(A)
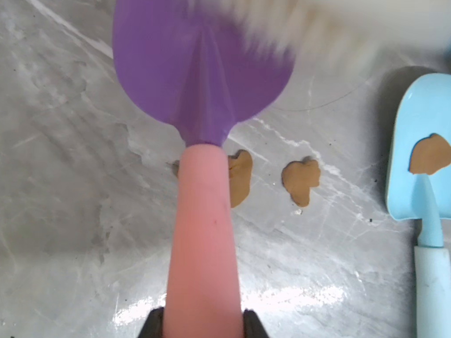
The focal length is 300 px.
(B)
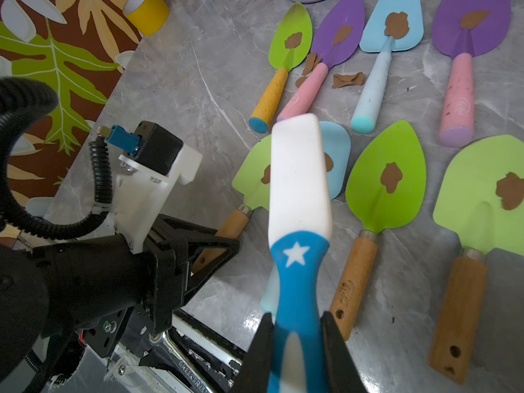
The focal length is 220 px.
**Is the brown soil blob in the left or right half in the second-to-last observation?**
Right

